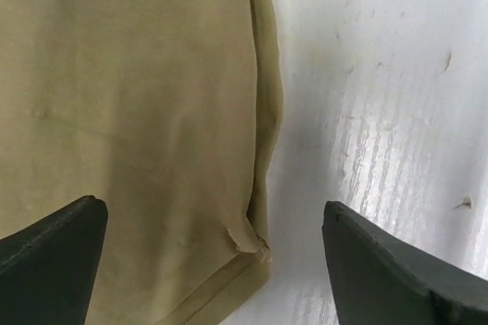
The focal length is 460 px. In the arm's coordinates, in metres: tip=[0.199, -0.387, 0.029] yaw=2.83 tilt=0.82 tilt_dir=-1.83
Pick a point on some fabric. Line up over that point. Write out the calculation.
Fabric: at (56, 64)
Where the gripper would land: (214, 202)
Error right in the image ≈ -0.055 m
Error up in the image ≈ 0.048 m
Image right, in the arm's axes = (cos(yaw), sin(yaw)) = (cos(2.83), sin(2.83)) = (-0.952, 0.307)
Image up, in the arm's axes = (-sin(yaw), cos(yaw)) = (-0.307, -0.952)
Move = error right · image right + error up · image up = -0.055 · (-0.952, 0.307) + 0.048 · (-0.307, -0.952) = (0.038, -0.063) m
New position = tip + move = (0.199, -0.387) + (0.038, -0.063) = (0.237, -0.450) m
Length of the move = √(0.038² + (-0.063)²) = 0.074 m
Already lined up (within 0.02 m)? 0.074 ≥ 0.02, so no
